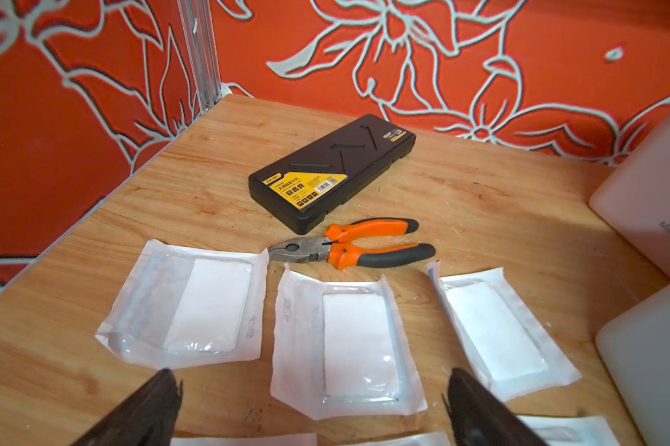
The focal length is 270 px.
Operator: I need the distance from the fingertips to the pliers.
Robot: 6.2 inches
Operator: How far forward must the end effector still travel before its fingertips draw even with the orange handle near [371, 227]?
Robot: 7.3 inches
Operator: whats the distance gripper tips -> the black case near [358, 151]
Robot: 11.8 inches
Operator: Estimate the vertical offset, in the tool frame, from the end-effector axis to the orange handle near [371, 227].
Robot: down by 1.3 inches
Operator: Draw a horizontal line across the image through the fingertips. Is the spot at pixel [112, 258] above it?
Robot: yes
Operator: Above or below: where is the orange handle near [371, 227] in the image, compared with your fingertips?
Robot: above
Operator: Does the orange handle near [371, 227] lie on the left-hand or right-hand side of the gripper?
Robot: right
